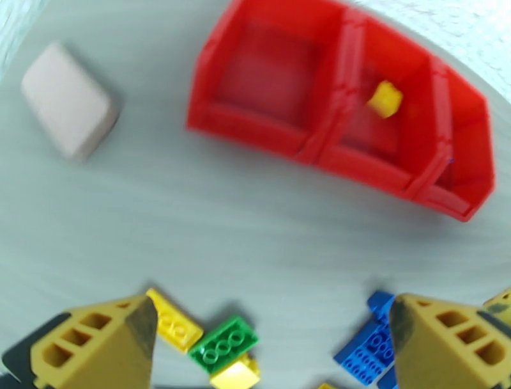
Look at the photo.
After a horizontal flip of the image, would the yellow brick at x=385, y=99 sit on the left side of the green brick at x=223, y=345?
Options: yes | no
yes
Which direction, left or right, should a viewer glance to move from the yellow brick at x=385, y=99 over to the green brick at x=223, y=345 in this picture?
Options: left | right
left
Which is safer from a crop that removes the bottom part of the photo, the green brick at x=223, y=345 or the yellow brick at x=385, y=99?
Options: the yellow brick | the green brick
the yellow brick
